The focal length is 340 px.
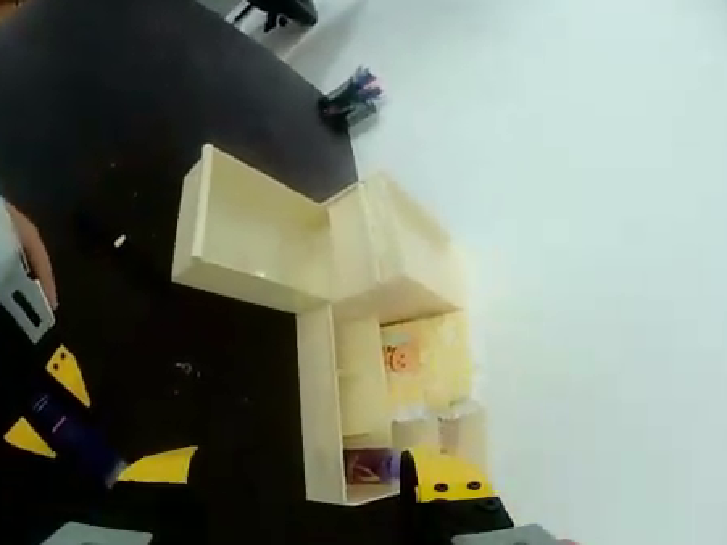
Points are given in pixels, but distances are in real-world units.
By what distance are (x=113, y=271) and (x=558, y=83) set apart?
710 mm

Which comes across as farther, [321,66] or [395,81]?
[321,66]

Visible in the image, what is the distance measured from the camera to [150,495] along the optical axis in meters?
0.059

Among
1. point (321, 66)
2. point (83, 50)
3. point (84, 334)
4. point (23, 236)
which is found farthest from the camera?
point (321, 66)

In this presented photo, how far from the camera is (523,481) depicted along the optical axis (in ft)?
1.165

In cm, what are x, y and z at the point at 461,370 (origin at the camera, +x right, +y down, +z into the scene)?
(11.8, 11.1, 37.8)

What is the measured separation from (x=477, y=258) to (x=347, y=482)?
1.181 feet

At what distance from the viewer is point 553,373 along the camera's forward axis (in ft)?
1.267

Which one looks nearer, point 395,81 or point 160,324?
point 160,324

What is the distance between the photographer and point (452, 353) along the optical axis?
39.2cm

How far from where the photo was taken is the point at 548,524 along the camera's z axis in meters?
0.307

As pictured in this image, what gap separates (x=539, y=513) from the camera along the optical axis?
1.057 feet

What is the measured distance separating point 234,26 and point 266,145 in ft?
1.128

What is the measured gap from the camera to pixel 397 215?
36.8 centimetres

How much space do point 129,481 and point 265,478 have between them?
249 mm

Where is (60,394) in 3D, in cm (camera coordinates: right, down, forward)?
(-18.1, 7.3, 13.6)

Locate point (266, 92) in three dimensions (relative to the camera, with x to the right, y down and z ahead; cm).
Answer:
(-15.6, -31.8, 52.3)

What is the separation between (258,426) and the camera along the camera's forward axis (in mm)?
289

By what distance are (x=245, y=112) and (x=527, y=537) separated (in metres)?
0.543

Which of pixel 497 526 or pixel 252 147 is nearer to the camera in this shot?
pixel 497 526

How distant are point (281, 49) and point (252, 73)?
88.4 cm

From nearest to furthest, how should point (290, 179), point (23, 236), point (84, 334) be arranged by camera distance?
point (23, 236) → point (84, 334) → point (290, 179)

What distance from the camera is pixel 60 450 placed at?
0.122 m
